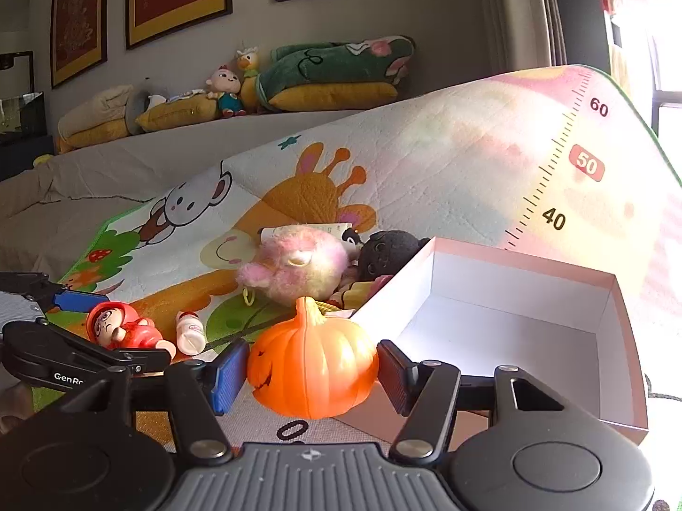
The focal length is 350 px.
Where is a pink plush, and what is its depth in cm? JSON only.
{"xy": [302, 261], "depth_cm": 31.0}
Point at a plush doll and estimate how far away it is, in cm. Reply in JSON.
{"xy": [388, 250], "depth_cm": 32.0}
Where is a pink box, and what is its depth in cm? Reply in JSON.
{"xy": [466, 305], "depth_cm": 33.4}
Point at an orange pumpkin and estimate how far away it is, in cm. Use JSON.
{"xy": [312, 367], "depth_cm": 11.0}
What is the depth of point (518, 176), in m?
0.378
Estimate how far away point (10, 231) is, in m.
1.194
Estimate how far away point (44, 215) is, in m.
1.369
